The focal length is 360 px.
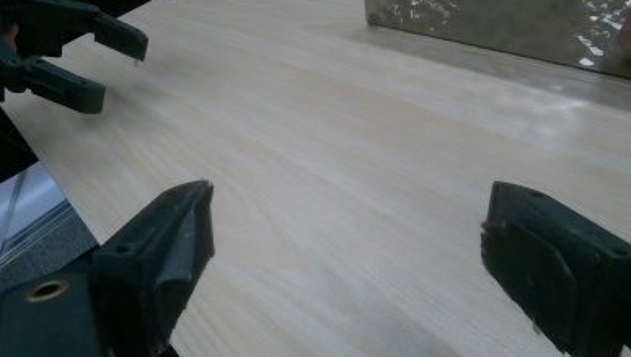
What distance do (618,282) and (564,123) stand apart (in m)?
0.165

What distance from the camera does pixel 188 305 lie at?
6.63 inches

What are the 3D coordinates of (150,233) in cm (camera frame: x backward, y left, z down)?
(-6.9, 3.2, 1.1)

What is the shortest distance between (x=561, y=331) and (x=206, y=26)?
1.340 feet

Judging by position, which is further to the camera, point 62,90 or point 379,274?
point 62,90

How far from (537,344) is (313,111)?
0.592ft

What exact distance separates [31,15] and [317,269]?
0.273 meters

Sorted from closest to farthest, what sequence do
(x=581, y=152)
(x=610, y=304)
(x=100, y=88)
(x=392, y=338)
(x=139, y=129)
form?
(x=610, y=304), (x=392, y=338), (x=581, y=152), (x=100, y=88), (x=139, y=129)

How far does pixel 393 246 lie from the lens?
169mm

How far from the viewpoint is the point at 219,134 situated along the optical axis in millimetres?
255

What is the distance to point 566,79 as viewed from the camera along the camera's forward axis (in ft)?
0.713

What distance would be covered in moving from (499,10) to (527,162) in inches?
4.21

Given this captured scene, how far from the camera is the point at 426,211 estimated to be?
178 millimetres

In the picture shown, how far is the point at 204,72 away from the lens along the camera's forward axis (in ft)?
1.047

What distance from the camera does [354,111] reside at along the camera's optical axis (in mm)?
239

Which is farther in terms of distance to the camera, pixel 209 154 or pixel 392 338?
pixel 209 154

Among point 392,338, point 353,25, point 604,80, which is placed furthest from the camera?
point 353,25

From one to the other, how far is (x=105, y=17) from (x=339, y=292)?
28.0cm

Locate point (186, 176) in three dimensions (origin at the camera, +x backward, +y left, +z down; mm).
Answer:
(-231, 84, -1)

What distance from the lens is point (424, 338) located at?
0.141 metres

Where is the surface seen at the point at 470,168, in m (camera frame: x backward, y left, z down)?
(-0.189, -0.083, -0.005)

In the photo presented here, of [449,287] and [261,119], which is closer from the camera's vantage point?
[449,287]

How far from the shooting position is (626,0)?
0.179 m
